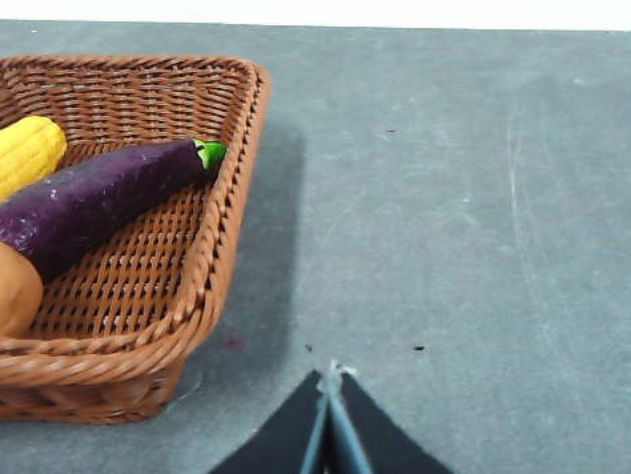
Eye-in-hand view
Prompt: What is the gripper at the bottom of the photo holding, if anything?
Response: The gripper doesn't appear to be holding anything.

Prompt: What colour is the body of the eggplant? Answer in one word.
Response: Purple

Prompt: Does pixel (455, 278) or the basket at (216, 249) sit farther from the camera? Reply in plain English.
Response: I think pixel (455, 278).

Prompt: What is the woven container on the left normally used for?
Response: Holding or carrying things

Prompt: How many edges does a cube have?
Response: Twelve edges

